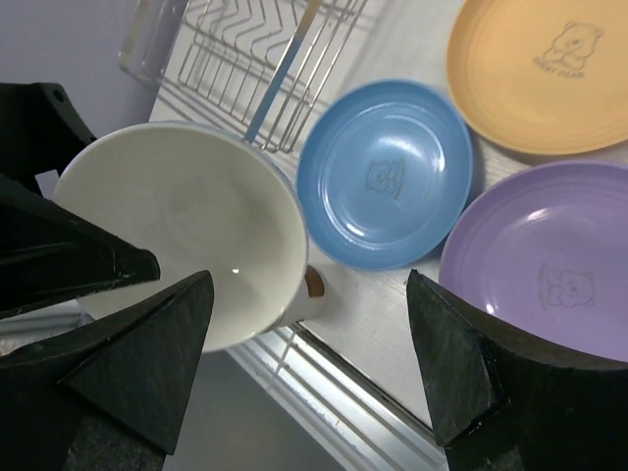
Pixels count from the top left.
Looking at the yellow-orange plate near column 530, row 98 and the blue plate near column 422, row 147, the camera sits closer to the yellow-orange plate.
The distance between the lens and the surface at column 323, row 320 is 17.7 inches.
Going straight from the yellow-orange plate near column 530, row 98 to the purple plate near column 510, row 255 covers 5.6 inches.
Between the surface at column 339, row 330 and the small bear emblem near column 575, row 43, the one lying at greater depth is the surface at column 339, row 330.
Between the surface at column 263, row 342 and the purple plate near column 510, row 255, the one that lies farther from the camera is the surface at column 263, row 342.
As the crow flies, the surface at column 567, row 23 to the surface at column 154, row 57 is 24.8 inches.
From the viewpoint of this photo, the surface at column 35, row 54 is 22.1 inches away.
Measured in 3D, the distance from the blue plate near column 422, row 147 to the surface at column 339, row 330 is 8.6 inches.
